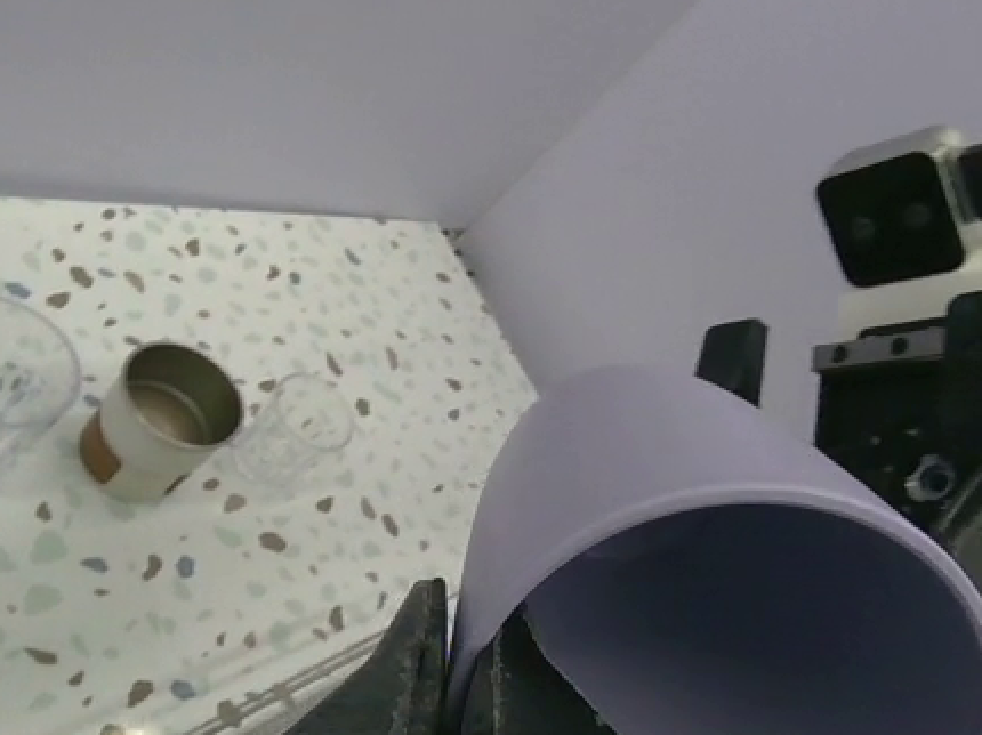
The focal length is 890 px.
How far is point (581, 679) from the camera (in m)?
0.17
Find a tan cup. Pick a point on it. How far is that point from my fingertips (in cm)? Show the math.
Where the fingertips would meet: pixel (474, 590), depth ≈ 14.8 cm
Tan cup: pixel (172, 407), depth ≈ 58.3 cm
Forward = object depth - fingertip depth = 58.3 - 14.8 = 43.5 cm
Right of the fingertips ≈ -22.3 cm
Down from the fingertips ≈ -4.8 cm
Total distance = sqrt(forward^2 + right^2 + down^2) = sqrt(43.5^2 + (-22.3)^2 + (-4.8)^2) = 49.1 cm
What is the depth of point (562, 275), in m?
1.00
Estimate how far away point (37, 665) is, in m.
0.48
